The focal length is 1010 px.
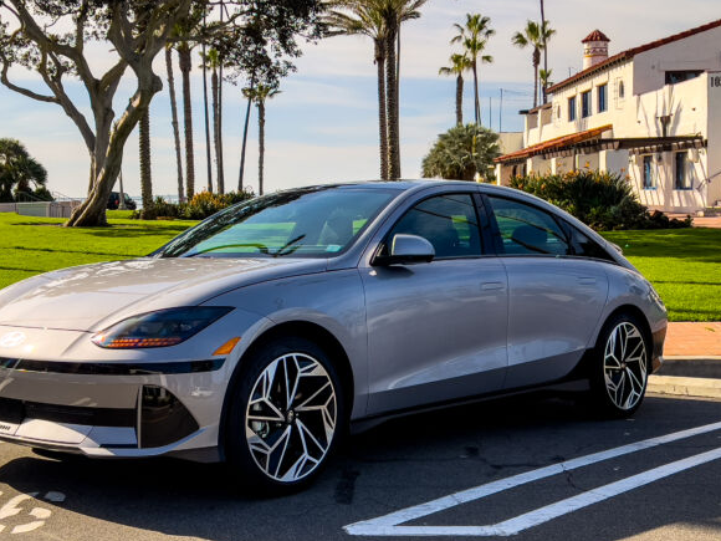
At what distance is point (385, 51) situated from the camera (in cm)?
4159

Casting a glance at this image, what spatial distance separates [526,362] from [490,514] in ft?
5.69

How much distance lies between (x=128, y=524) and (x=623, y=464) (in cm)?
280

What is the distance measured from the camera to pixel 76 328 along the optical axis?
15.4 feet

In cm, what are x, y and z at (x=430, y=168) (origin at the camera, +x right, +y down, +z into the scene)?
(435, -632, 6307)

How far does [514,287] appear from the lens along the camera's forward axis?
6221 millimetres

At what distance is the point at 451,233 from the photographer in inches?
241

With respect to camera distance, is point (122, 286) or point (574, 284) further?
point (574, 284)

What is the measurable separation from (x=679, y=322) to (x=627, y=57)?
34.7m

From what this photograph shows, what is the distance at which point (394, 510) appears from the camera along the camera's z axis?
476 centimetres

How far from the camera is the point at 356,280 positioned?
5.34m

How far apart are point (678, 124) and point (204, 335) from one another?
37.6 meters

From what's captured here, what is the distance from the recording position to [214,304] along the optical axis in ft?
15.5

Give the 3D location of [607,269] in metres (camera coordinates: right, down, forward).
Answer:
(1.70, -0.01, 7.03)

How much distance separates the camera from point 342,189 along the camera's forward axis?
248 inches

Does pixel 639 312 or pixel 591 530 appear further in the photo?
pixel 639 312

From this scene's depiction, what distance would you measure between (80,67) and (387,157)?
1437 cm

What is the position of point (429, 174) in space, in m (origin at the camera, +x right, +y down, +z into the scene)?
(4.38, -6.09, 64.63)

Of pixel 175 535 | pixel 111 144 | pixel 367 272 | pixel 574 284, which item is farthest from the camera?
pixel 111 144

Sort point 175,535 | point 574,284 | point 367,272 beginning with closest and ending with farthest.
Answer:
1. point 175,535
2. point 367,272
3. point 574,284

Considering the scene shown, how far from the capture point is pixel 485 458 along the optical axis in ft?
19.1

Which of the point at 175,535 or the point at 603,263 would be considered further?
the point at 603,263

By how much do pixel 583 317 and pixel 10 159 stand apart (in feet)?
255
